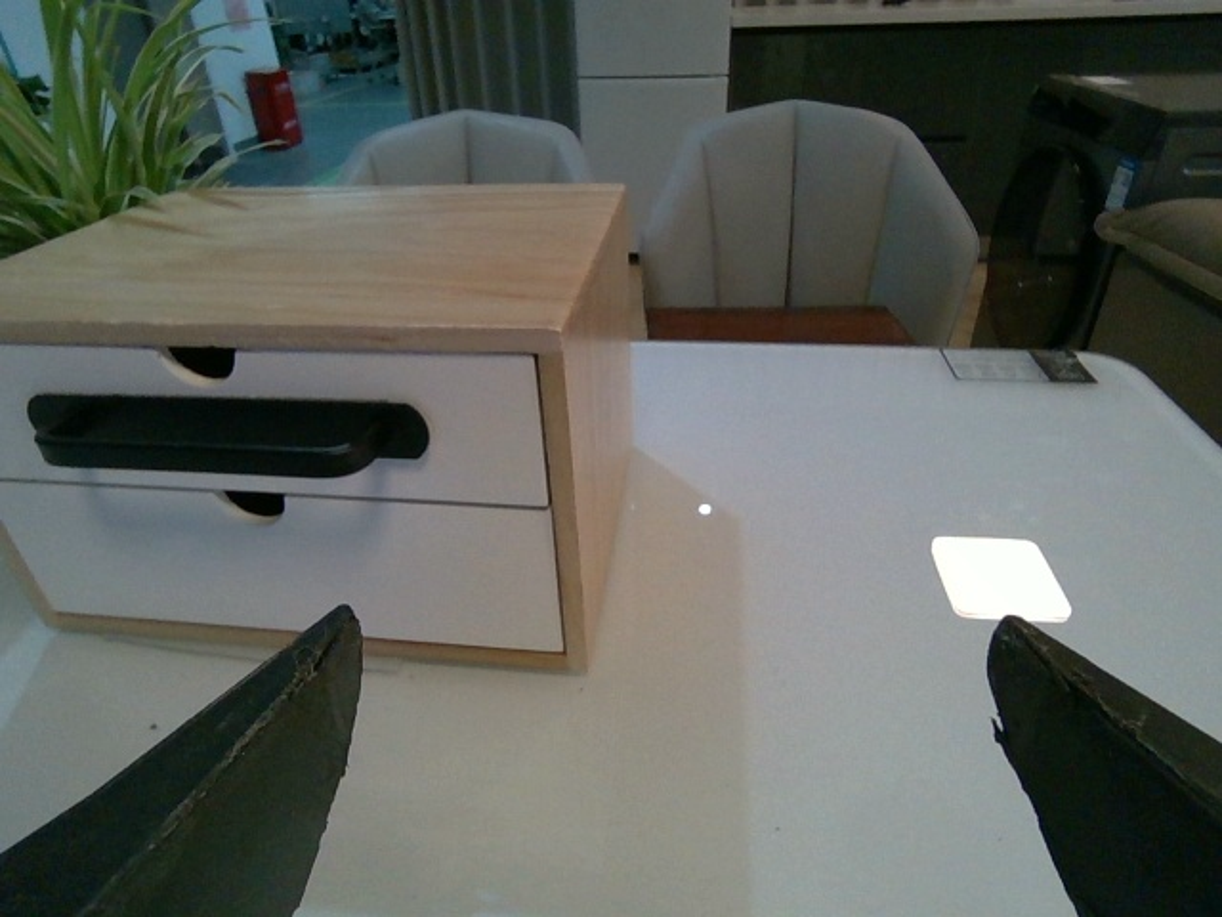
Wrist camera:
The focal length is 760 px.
Sanity check: how long is the handle @ (218, 434) really (inches)? Round it.
Answer: 7
How far away from the viewer does the drawer @ (480, 411) sit (inches)? Round it.
Answer: 14
